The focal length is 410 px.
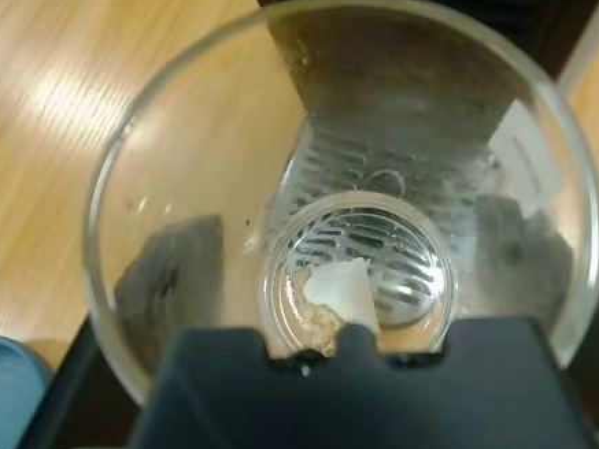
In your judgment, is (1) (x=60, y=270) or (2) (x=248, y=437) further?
(1) (x=60, y=270)

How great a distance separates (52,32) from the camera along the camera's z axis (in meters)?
0.269

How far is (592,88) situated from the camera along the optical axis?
0.181 m

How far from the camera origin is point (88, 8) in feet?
0.884

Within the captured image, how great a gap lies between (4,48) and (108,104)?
0.093 meters

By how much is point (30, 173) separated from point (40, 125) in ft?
0.096

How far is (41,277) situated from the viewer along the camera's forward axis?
21.2 cm

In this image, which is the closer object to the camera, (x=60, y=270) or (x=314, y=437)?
(x=314, y=437)

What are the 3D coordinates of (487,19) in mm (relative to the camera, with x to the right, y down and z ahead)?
(42, -46, 89)

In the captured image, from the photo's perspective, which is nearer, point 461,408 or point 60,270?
point 461,408

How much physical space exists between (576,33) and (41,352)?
0.233 metres

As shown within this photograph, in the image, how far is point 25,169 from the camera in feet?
0.776

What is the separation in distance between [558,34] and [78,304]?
21.3 centimetres

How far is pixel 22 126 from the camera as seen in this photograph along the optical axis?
0.247m

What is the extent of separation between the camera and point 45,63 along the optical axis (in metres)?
0.261

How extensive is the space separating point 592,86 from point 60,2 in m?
0.311

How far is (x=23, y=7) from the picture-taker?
283 millimetres

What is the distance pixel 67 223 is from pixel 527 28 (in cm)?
21.6

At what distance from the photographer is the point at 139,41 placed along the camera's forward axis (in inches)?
9.89

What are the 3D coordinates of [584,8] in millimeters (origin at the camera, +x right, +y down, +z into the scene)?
(57, -44, 77)

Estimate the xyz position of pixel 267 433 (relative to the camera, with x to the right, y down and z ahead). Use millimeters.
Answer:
(-4, 24, 47)
